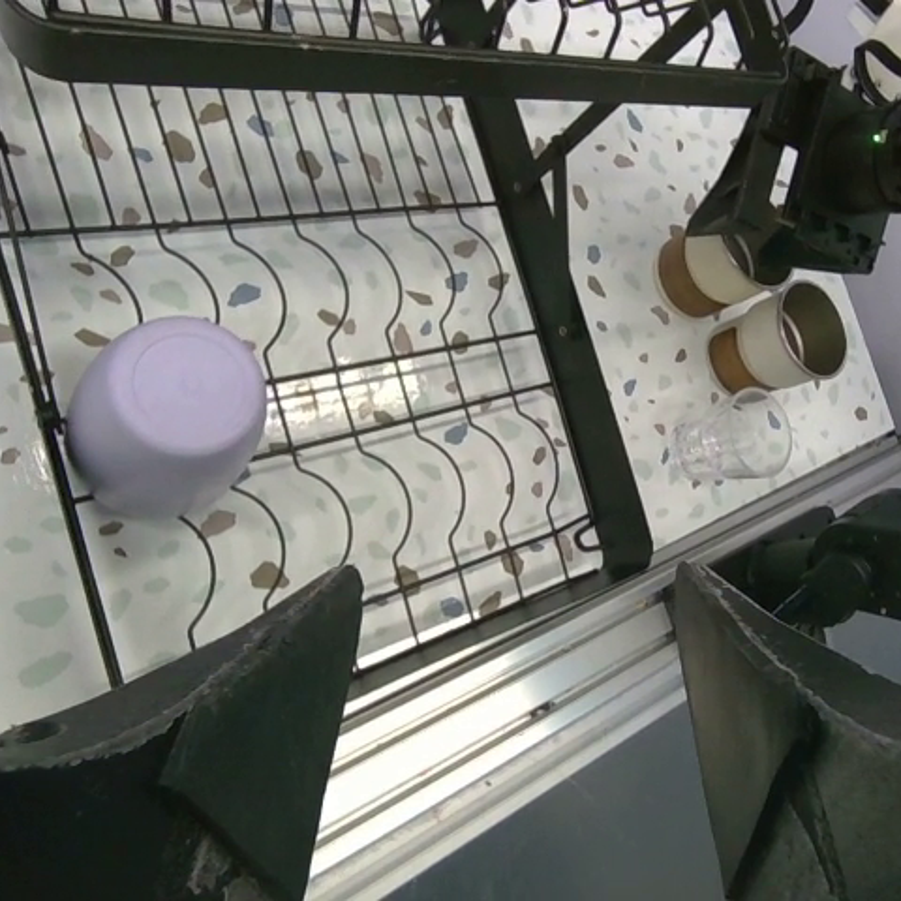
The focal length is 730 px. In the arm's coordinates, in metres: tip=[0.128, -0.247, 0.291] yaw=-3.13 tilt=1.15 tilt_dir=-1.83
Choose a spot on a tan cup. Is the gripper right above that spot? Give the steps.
Tan cup: at (787, 342)
Where the gripper would land: (259, 607)
Offset right in the picture: about 0.327 m
Offset up in the picture: about 0.192 m
Picture right, in the arm's axes = (cos(yaw), sin(yaw)) = (cos(-3.13), sin(-3.13)) = (-1.000, -0.012)
Picture up, in the arm's axes = (-sin(yaw), cos(yaw)) = (0.012, -1.000)
Move = offset right * picture right + offset up * picture up = 0.327 * (-1.000, -0.012) + 0.192 * (0.012, -1.000) = (-0.325, -0.196) m
New position = tip + move = (0.128, -0.247) + (-0.325, -0.196) = (-0.197, -0.443) m
Length of the move = sqrt((-0.325)^2 + (-0.196)^2) = 0.380 m
Lined up (within 0.02 m)? 0.380 >= 0.02, so no
